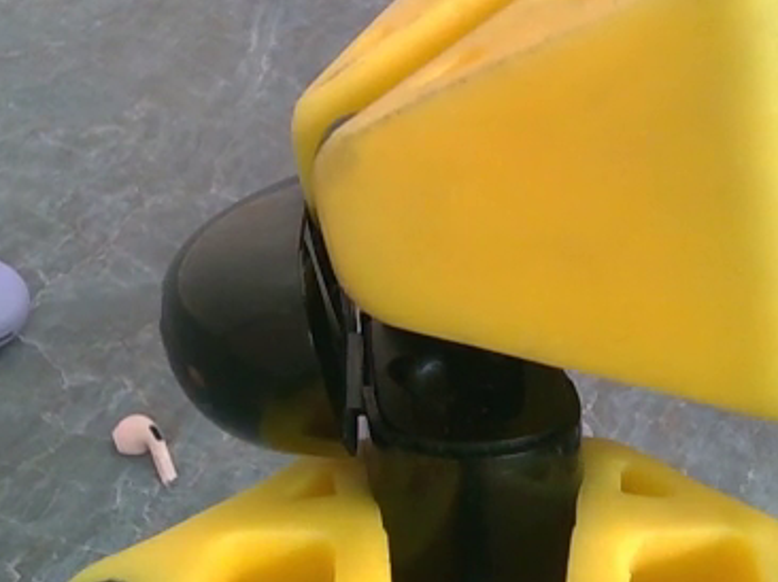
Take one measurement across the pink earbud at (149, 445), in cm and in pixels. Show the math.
Physical size ≈ 2.8 cm
Endpoints: (117, 423), (173, 462)
Apparent size = √((173 - 117)² + (462 - 423)²) = 68 px
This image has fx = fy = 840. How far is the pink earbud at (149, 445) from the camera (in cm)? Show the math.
Depth = focal length × physical size / apparent size = 840 × 2.8 / 68 = 34.6 cm
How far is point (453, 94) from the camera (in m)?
0.059
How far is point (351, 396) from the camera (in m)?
0.073
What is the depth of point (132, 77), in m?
0.544
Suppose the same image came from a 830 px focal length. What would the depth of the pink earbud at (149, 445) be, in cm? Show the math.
Depth = focal length × physical size / apparent size = 830 × 2.8 / 68 = 34.2 cm
